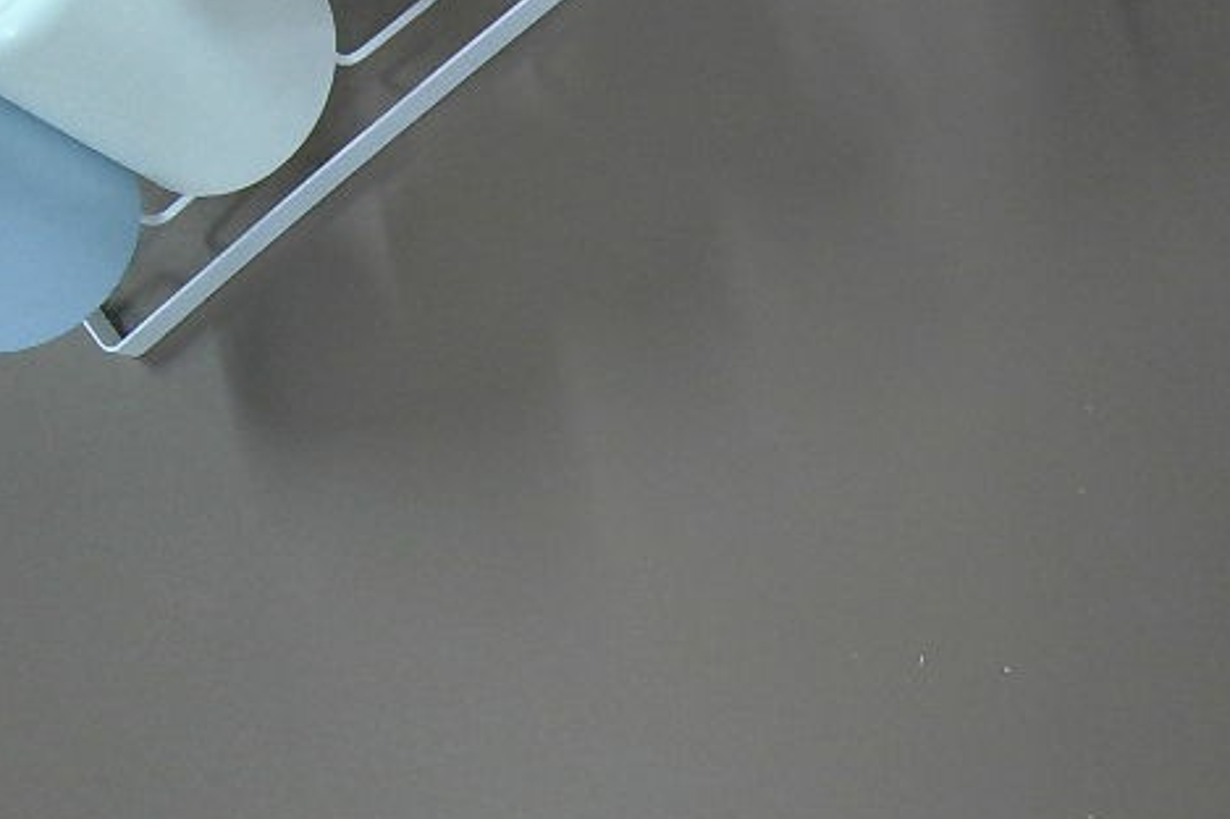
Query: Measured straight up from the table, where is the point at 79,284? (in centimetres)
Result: 9.7 centimeters
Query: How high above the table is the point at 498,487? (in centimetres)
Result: 0.0 centimeters
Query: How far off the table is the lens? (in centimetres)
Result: 39.6 centimeters
